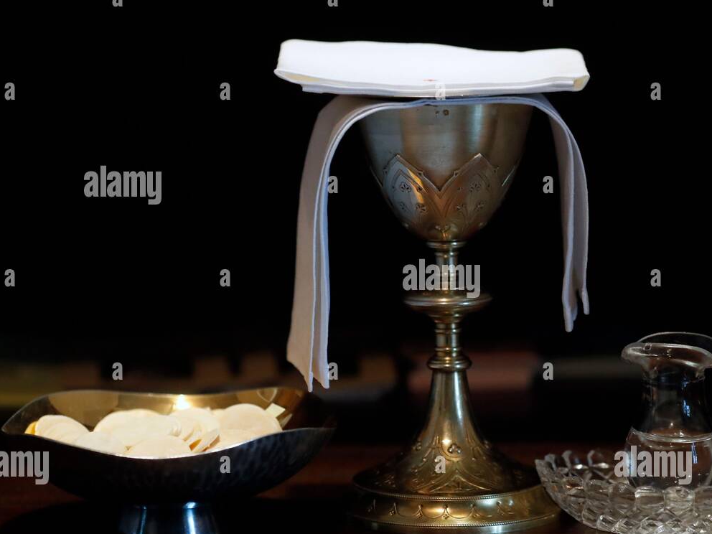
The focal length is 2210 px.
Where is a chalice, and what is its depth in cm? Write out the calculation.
Location: (444, 214)
Edges: (444, 106), (451, 532)
Apparent span = √((451 - 444)² + (532 - 106)²) = 426 px
Actual span ≈ 21.7 cm
Depth = focal length · actual span / apparent span = 2210 · 21.7 / 426 = 112.6 cm
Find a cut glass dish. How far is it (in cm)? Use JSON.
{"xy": [649, 502], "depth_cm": 110.5}
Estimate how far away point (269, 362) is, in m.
1.371
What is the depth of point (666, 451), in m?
1.111
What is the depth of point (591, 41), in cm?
134.8
